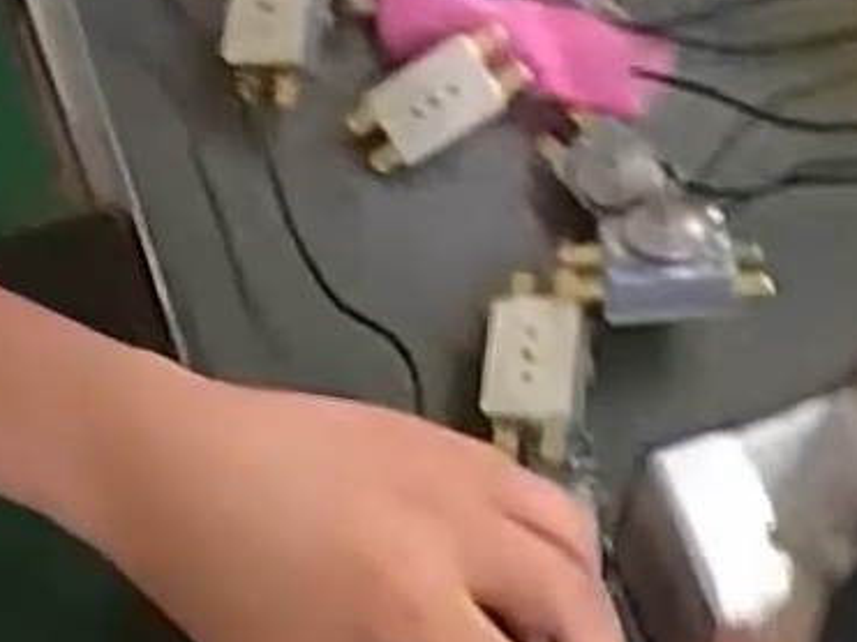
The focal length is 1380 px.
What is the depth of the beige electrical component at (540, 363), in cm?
42.4
